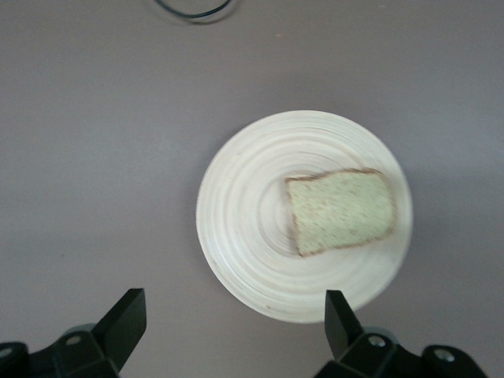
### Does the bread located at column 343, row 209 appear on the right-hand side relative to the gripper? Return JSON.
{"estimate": true}

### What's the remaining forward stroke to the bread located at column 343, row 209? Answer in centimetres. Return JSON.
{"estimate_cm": 26.8}

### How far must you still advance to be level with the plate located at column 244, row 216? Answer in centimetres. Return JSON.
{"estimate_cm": 29.6}

